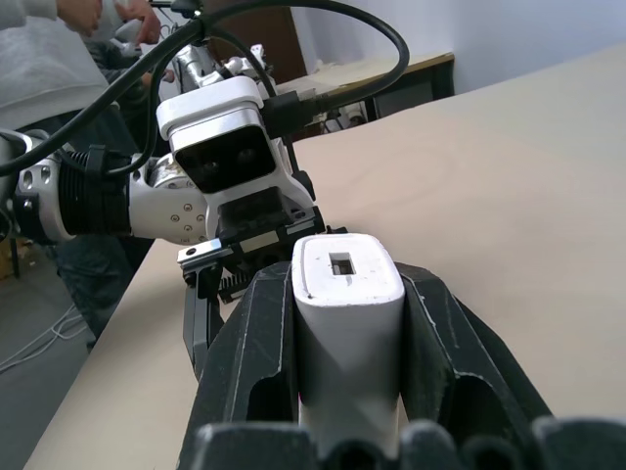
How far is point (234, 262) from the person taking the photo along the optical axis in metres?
0.20

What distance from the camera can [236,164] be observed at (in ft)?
0.59

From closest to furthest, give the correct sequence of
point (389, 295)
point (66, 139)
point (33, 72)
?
point (389, 295)
point (66, 139)
point (33, 72)

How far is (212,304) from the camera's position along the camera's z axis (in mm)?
183

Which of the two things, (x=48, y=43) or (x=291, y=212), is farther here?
(x=48, y=43)

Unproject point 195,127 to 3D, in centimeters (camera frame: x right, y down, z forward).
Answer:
(-4.8, -4.6, 16.5)

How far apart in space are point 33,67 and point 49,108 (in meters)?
0.08

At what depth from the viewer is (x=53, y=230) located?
0.825 ft

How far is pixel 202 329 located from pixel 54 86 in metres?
0.89

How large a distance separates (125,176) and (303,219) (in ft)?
0.46

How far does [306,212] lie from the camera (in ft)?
0.65

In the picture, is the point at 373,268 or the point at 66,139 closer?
the point at 373,268

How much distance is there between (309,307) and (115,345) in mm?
266

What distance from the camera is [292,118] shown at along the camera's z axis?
0.18m

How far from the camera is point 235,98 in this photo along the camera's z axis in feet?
0.55

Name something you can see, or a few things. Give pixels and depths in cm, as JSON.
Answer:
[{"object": "person", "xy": [59, 59], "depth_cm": 82.0}]

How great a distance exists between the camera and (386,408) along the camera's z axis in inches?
3.15

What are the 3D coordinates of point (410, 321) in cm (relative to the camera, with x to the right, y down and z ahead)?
(1.9, 1.6, 7.2)
